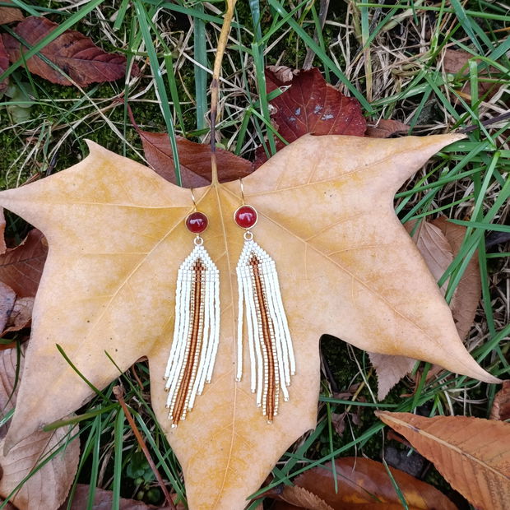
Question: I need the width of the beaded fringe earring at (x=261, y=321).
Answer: roughly 1.6 centimetres

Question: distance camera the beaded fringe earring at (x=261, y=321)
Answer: Depth: 24.6 centimetres.

